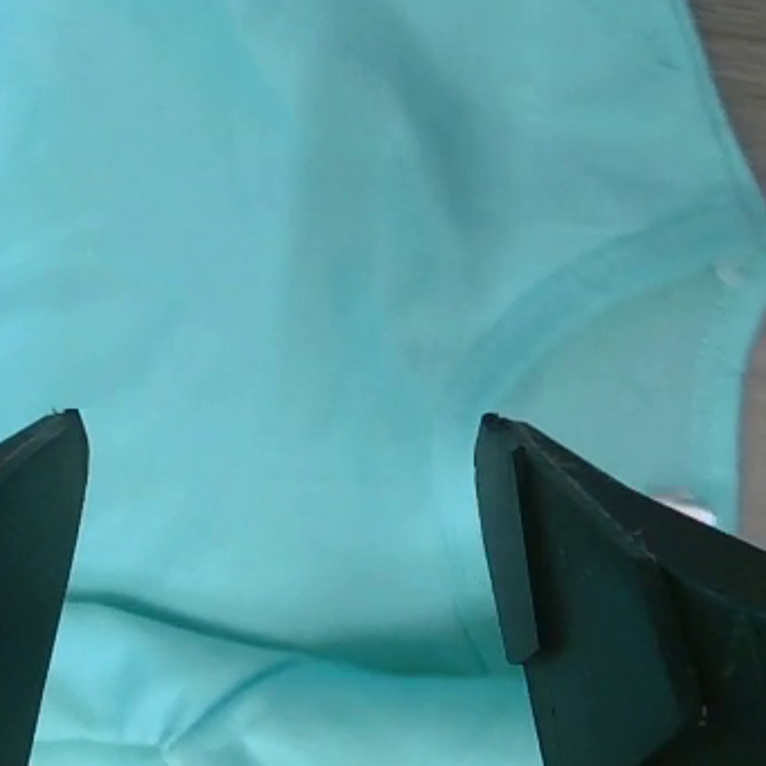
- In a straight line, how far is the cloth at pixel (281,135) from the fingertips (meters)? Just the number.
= 0.138
